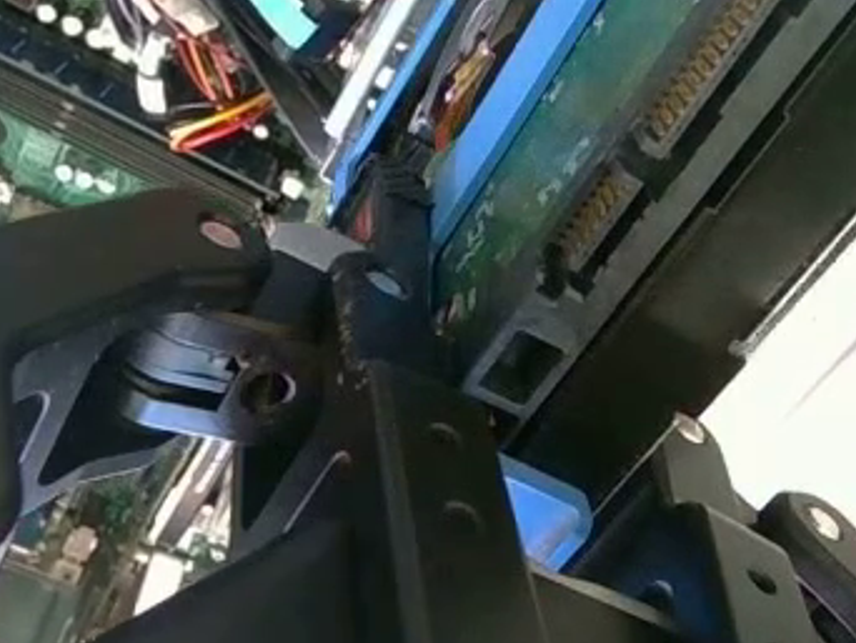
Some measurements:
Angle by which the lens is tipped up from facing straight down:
31 deg
